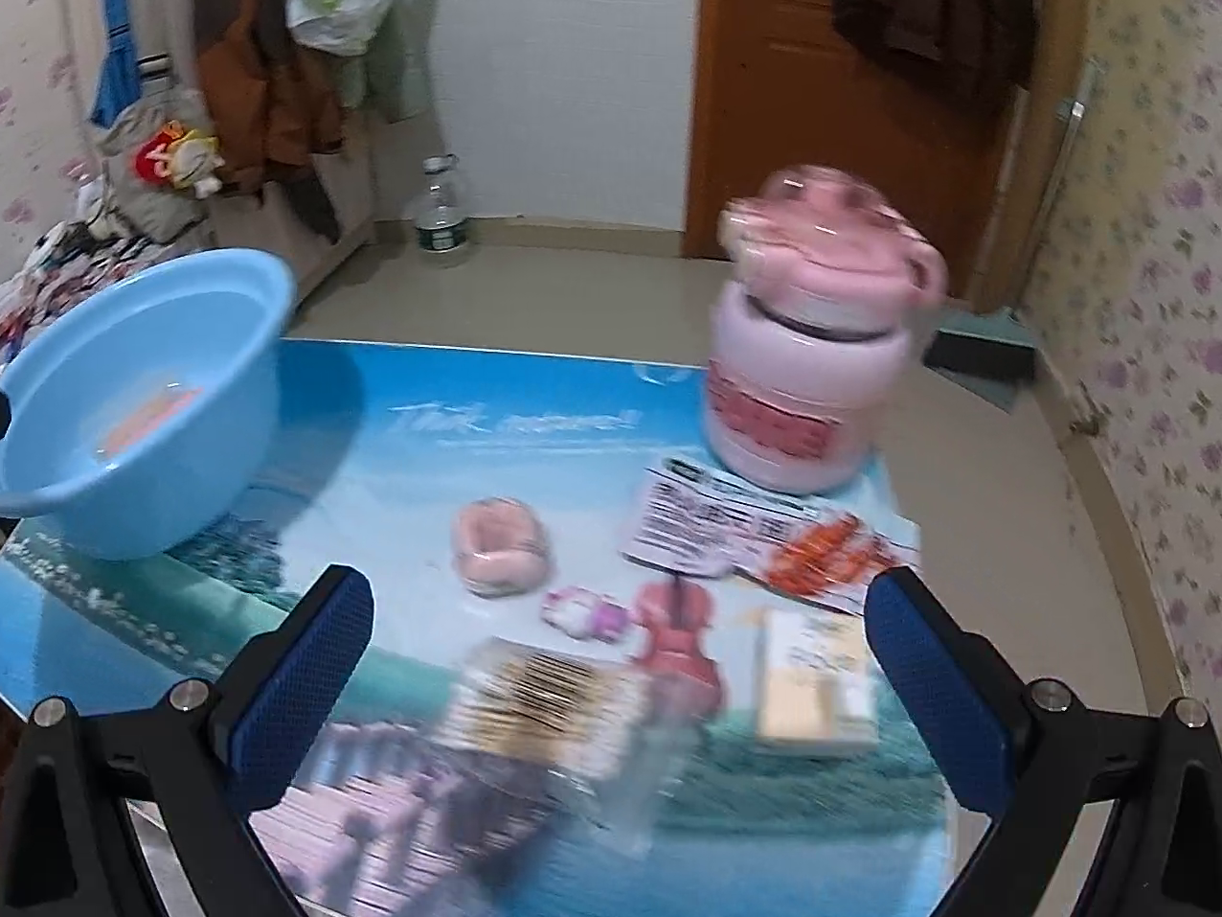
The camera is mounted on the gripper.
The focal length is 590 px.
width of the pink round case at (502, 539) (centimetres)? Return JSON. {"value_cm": 4.3}
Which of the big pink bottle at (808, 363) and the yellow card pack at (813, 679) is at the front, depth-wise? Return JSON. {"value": "yellow card pack"}
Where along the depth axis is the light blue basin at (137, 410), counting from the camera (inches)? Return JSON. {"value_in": 13.1}
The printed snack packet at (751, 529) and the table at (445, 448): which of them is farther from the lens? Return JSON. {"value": "table"}
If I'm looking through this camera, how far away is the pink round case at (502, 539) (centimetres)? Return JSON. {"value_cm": 25.4}
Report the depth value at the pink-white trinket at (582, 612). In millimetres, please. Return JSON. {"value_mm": 235}
